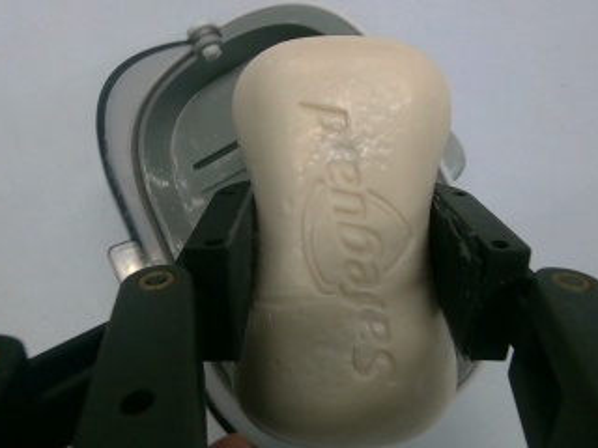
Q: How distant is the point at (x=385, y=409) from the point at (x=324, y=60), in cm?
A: 7.6cm
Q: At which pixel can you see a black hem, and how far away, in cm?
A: I can't see the black hem here.
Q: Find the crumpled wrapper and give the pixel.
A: This photo doesn't show any crumpled wrapper.
